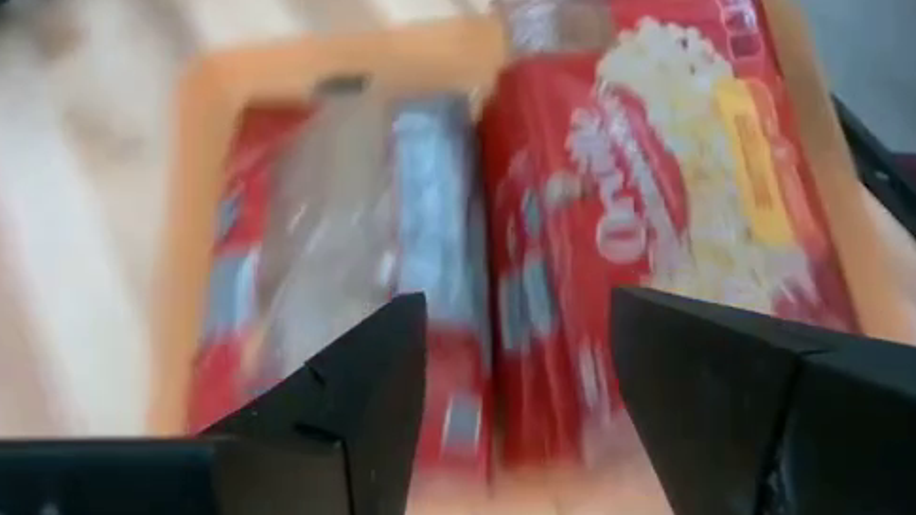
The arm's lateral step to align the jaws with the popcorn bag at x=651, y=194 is 2.3 in right.
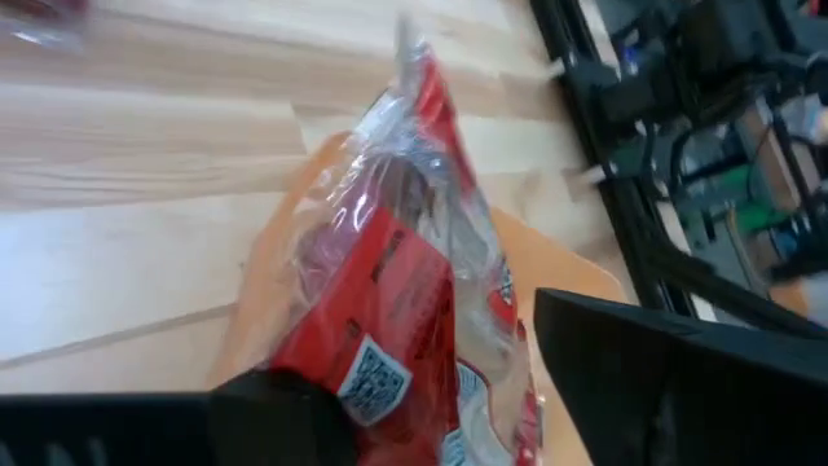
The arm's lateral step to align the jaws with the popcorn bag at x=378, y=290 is 0.7 in left.
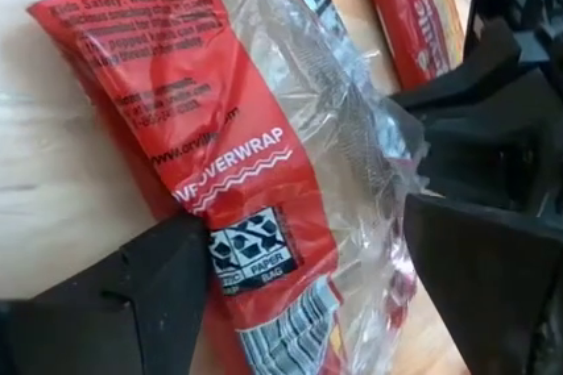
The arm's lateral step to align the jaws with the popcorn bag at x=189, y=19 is 1.2 in left.
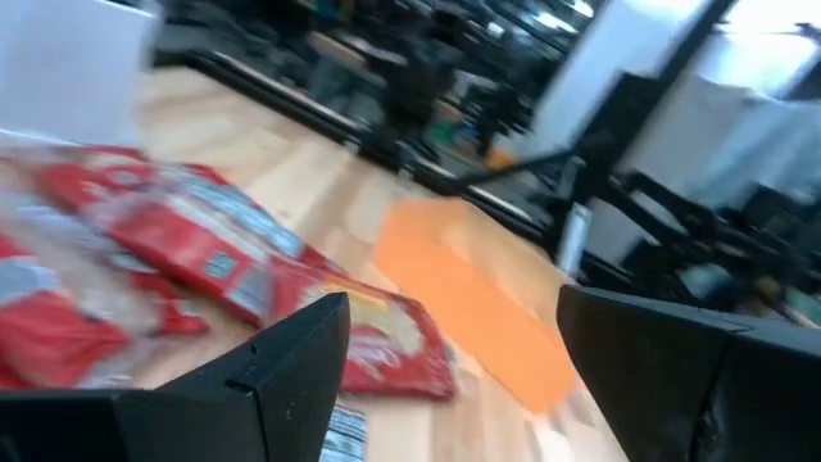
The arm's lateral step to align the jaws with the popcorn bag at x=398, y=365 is 0.9 in left.
